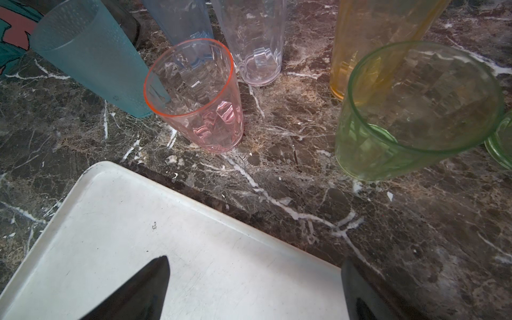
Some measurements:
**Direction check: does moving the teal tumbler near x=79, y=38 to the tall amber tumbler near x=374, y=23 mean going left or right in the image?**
right

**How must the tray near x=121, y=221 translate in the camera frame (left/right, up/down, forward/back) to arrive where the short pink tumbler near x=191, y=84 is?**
right: 8.9 centimetres, up: 14.9 centimetres and back: 1.4 centimetres

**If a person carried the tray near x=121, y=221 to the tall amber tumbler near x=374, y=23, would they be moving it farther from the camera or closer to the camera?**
closer

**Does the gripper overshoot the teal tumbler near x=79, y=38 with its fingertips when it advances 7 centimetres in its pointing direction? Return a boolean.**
false

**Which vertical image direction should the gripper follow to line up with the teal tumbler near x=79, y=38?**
up

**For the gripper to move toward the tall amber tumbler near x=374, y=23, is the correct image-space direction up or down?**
up

